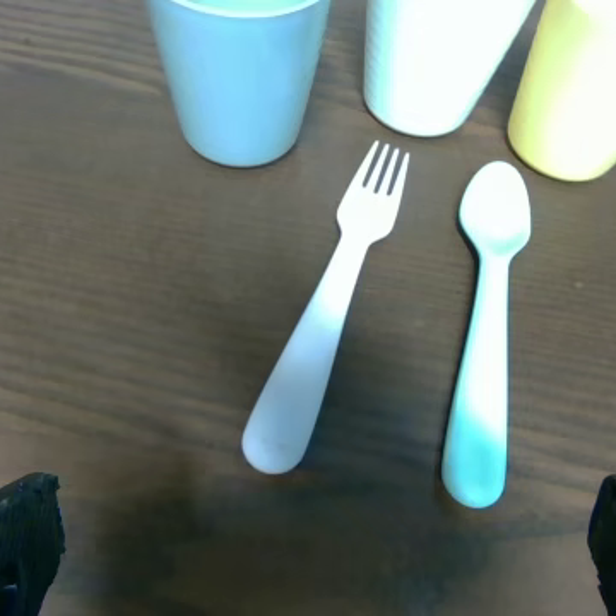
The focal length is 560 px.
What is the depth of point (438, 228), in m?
0.26
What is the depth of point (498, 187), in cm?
26.0
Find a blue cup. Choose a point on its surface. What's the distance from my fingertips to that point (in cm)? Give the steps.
Where the fingertips would meet: pixel (313, 506), depth ≈ 9.5 cm
Blue cup: pixel (236, 52), depth ≈ 19.9 cm
Ahead = object depth − fingertip depth = 19.9 − 9.5 = 10.4 cm
Right of the fingertips ≈ -2.8 cm
Down from the fingertips ≈ -12.6 cm
Total distance = √(ahead² + right² + down²) = √(10.4² + (-2.8)² + (-12.6)²) = 16.6 cm
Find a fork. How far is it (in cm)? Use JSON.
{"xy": [278, 430], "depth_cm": 19.4}
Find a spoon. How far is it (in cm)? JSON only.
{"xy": [495, 213], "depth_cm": 25.3}
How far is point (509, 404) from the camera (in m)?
0.21
